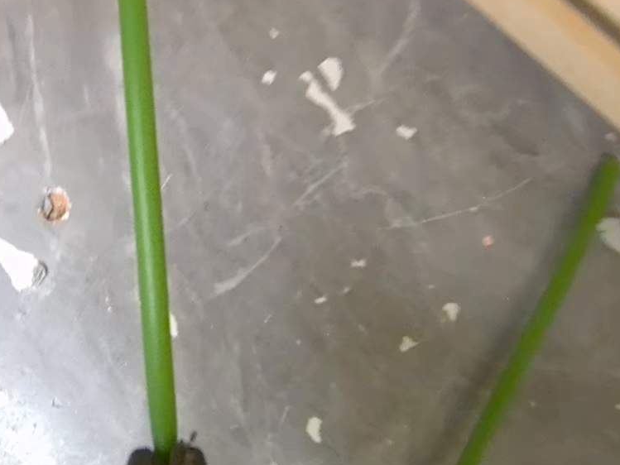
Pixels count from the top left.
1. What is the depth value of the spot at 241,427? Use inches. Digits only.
7.2
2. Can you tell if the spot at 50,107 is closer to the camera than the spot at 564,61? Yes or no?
yes
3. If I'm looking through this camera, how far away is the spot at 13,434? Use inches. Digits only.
6.5
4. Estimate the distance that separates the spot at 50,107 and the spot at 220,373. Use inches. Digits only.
3.9
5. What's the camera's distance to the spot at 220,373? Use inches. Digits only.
7.1
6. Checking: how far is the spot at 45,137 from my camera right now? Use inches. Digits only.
6.7
